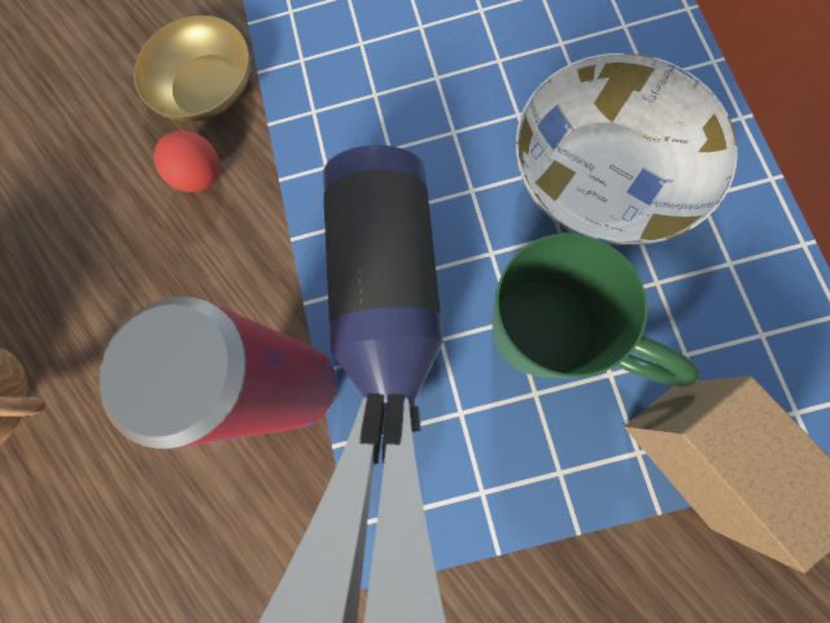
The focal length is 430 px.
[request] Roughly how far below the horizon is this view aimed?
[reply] Approximately 77 degrees.
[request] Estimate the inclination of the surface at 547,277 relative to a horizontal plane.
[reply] Approximately 83 degrees.
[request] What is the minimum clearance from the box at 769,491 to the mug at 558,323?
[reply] Approximately 0.006 m.
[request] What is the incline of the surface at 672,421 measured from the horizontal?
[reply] Approximately 90 degrees.
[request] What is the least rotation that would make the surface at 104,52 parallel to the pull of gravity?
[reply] Approximately 90 degrees.
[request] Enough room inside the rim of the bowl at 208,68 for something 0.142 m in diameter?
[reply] No.
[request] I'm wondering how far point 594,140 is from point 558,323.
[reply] Approximately 0.129 m.
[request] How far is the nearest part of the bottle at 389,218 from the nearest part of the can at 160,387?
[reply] Approximately 0.008 m.
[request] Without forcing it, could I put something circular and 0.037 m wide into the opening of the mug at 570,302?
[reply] Yes.
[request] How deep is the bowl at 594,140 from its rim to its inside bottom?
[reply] Approximately 0.031 m.
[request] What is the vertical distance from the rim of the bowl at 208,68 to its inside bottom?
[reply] Approximately 0.019 m.
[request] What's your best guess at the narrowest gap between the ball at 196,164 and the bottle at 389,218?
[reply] Approximately 0.085 m.
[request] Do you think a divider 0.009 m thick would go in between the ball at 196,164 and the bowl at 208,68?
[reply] Yes.
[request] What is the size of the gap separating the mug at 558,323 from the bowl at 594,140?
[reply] Approximately 0.017 m.
